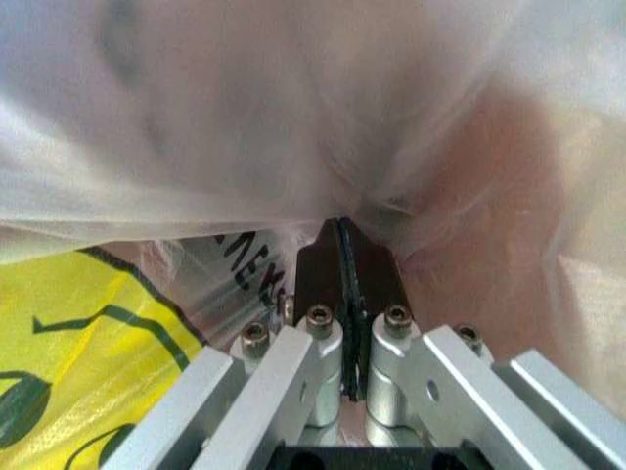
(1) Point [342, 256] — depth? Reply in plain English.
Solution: Point [342, 256] appears at a camera distance of 4.6 inches.
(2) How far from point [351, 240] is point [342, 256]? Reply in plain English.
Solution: In the real scene, point [342, 256] and point [351, 240] are separated by 0.4 inches, point to point.
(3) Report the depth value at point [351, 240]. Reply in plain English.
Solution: Point [351, 240] sits 4.9 inches from the camera.
